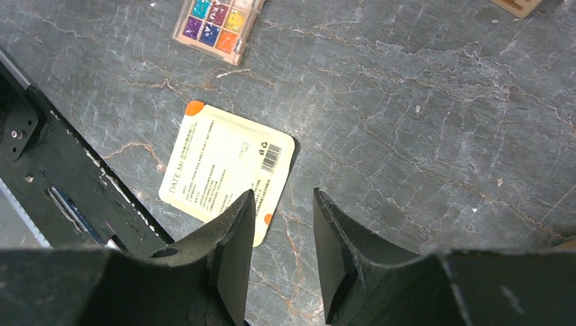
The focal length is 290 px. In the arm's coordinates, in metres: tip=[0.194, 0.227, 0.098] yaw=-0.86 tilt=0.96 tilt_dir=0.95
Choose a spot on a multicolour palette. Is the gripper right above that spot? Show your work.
Multicolour palette: at (214, 23)
Going straight down, the gripper lands at: (320, 188)
Error right in the picture ≈ -0.093 m
Error up in the picture ≈ 0.145 m
Picture right, in the arm's axes = (cos(yaw), sin(yaw)) = (cos(-0.86), sin(-0.86)) = (0.652, -0.758)
Picture up, in the arm's axes = (-sin(yaw), cos(yaw)) = (0.758, 0.652)
Move = error right × picture right + error up × picture up = -0.093 × (0.652, -0.758) + 0.145 × (0.758, 0.652) = (0.049, 0.165) m
New position = tip + move = (0.194, 0.227) + (0.049, 0.165) = (0.243, 0.392) m
Distance to move = √(0.049² + 0.165²) = 0.172 m
Lined up (within 0.02 m)? 0.172 ≥ 0.02, so no
